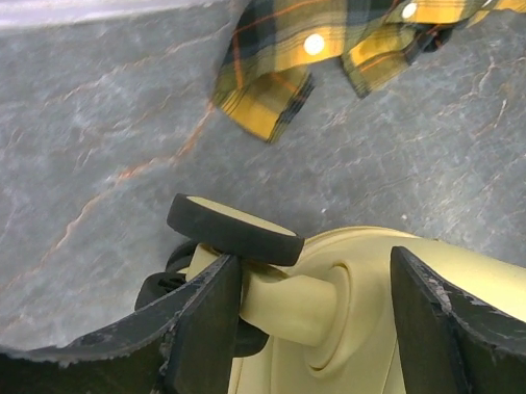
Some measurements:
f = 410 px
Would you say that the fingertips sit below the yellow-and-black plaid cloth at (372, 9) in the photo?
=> Yep.
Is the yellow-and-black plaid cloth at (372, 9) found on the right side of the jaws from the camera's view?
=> yep
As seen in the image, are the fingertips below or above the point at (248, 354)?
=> The fingertips appear above the point at (248, 354) in the image.
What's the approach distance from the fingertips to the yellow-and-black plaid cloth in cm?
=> 20.6 centimeters in the pointing direction.
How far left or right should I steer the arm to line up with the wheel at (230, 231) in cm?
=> 3.0 centimeters left, roughly.
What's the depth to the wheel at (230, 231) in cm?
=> Around 14.4 centimeters.
